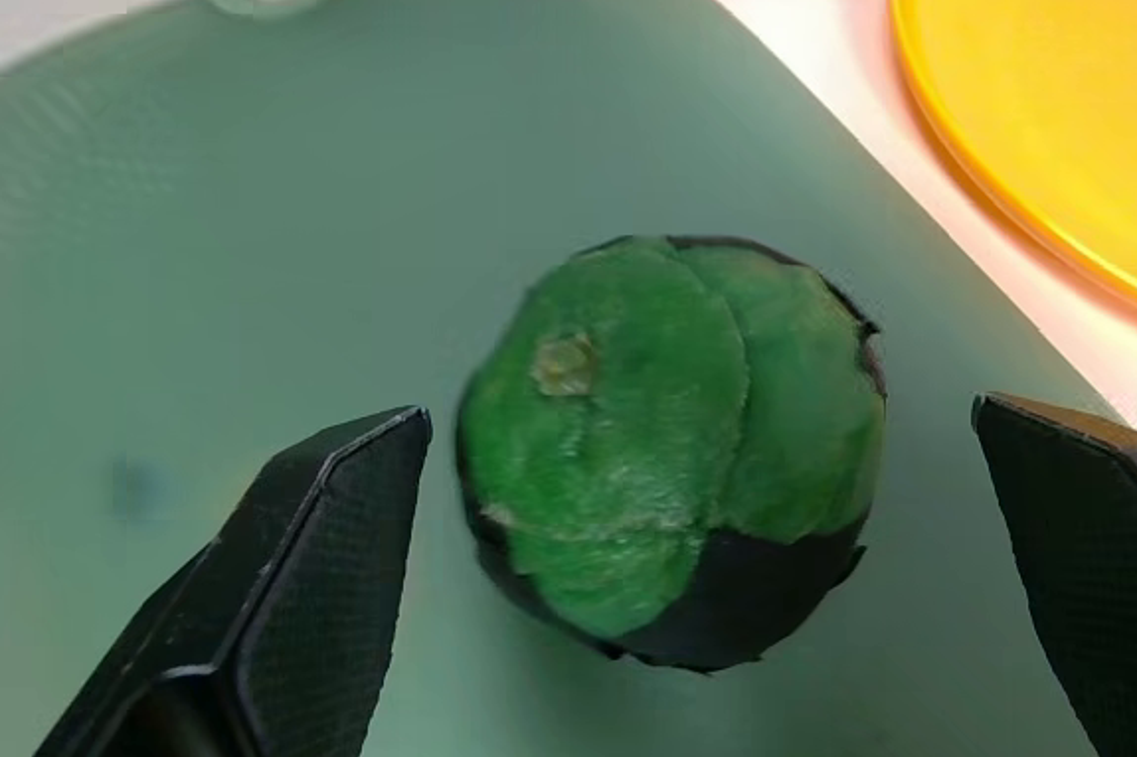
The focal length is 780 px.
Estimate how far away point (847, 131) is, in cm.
19.7
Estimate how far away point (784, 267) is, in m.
0.108
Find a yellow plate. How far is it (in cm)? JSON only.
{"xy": [1110, 84], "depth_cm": 21.0}
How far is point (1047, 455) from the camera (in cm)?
8.5
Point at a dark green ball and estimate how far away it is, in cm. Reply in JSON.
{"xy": [671, 449], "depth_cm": 9.4}
